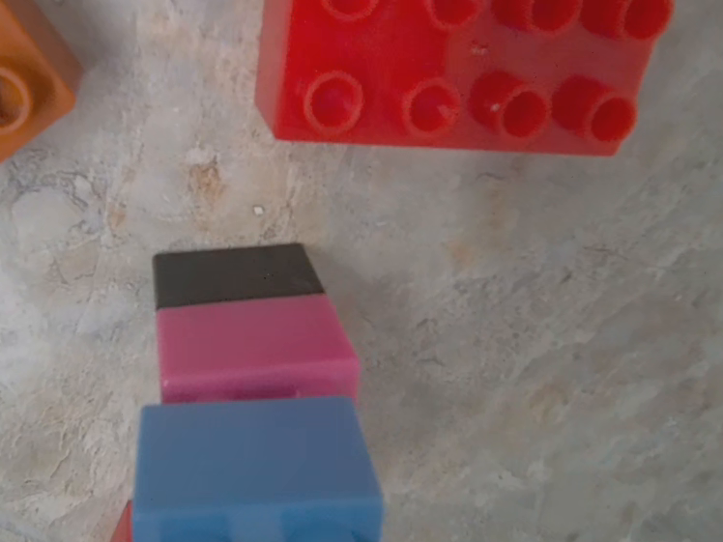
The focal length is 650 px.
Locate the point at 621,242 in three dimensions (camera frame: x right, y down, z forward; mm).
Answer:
(58, -7, 165)

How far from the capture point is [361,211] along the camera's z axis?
0.456 ft

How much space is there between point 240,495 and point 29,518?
9.6 centimetres

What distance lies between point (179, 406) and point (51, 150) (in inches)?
2.06

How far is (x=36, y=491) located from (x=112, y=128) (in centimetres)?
8.5

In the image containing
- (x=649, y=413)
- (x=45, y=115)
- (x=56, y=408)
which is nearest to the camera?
(x=45, y=115)

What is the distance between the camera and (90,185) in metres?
0.117

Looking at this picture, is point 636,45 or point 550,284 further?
point 550,284

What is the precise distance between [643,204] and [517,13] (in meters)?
0.073

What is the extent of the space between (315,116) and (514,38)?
3.7cm

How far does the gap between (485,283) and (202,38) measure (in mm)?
84

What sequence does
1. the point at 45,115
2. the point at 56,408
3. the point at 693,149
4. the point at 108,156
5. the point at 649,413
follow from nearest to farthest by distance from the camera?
the point at 45,115 < the point at 108,156 < the point at 56,408 < the point at 693,149 < the point at 649,413

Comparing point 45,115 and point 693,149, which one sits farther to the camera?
point 693,149

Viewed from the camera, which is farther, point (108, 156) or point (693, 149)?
point (693, 149)

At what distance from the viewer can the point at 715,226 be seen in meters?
0.172

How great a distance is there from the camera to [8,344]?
12.7 centimetres

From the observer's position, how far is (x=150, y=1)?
0.346 feet

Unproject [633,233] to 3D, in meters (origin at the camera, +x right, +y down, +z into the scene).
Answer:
(0.061, -0.009, 0.165)

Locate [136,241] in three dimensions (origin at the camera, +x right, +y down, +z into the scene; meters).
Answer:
(-0.046, -0.006, 0.125)

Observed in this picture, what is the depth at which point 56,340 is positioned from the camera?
130mm

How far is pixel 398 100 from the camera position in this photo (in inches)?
4.17

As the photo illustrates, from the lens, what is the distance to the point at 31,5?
0.311 feet

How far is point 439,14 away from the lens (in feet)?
0.333
